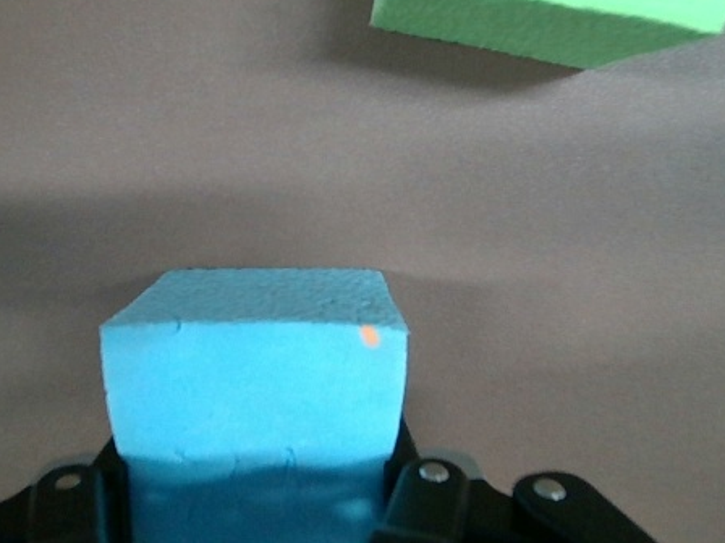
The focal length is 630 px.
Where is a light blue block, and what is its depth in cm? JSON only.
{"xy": [258, 380], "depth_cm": 11.6}
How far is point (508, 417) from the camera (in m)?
0.177
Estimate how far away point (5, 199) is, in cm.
17.8
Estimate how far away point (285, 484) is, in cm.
11.8
